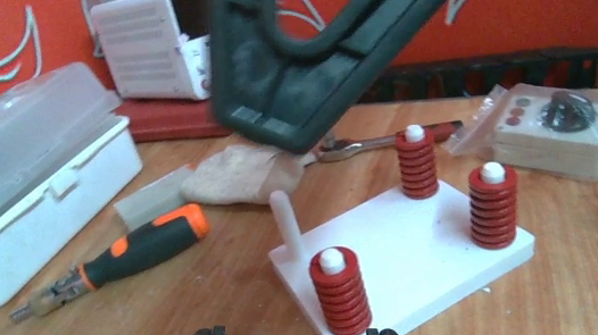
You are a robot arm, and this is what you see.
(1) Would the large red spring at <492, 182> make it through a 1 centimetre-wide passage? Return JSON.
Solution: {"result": false}
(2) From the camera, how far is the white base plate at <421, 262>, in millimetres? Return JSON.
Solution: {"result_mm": 311}
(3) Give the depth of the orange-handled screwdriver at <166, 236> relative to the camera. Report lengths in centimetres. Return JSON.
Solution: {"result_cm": 39.5}
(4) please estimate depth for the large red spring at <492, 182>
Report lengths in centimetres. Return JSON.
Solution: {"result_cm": 27.9}
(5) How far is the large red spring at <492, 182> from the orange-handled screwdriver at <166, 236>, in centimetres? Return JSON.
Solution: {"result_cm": 27.0}
